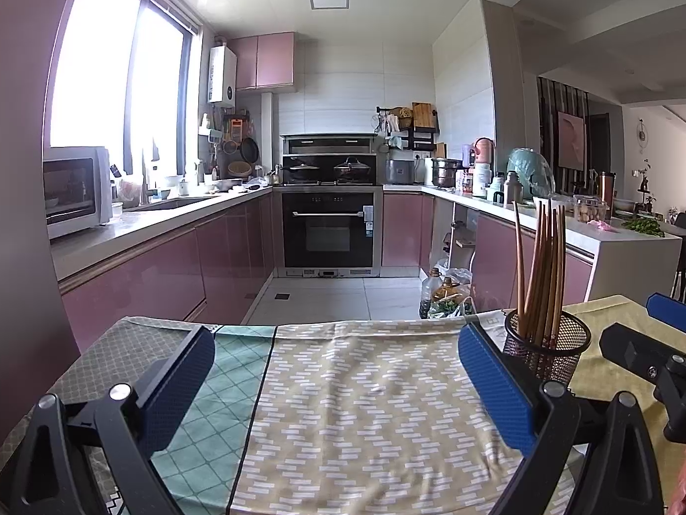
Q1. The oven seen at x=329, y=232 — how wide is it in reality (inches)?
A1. approx. 32.8 inches

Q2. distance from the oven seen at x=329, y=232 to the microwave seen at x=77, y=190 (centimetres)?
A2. approx. 202.7 centimetres

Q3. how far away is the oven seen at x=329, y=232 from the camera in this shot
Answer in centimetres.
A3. approx. 253.6 centimetres

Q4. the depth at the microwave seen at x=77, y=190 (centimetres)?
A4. approx. 63.1 centimetres

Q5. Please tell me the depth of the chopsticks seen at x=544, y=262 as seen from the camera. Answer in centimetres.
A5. approx. 26.2 centimetres

